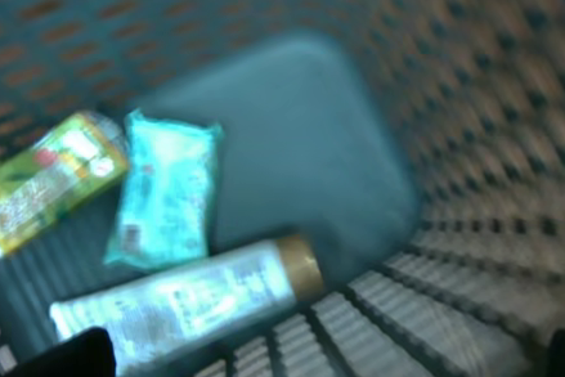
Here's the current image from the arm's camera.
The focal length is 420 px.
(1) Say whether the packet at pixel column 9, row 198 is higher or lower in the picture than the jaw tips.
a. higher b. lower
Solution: a
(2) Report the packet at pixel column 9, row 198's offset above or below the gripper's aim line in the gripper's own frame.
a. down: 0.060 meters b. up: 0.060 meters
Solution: a
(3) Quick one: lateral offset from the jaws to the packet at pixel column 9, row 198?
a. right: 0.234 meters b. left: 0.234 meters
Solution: b
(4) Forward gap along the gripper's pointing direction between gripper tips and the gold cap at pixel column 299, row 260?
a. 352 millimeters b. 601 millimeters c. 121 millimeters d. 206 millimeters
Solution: d
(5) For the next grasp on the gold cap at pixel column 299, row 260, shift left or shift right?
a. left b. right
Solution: a
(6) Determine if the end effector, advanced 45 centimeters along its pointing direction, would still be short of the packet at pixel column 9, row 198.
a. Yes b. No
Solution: b
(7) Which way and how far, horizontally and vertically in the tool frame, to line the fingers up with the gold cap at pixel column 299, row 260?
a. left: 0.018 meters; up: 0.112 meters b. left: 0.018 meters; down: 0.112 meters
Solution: b
